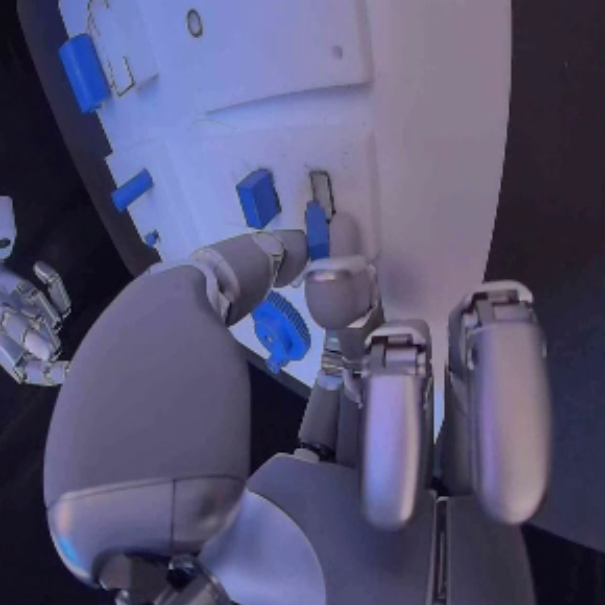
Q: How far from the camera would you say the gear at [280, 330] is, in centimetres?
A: 22.4 cm
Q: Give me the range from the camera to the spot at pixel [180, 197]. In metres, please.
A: 0.229 m
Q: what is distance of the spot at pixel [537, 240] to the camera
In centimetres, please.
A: 9.1 cm
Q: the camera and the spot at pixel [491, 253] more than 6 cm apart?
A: Yes
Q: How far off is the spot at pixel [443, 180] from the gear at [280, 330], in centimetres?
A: 15.3 cm
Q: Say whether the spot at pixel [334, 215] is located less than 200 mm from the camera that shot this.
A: Yes
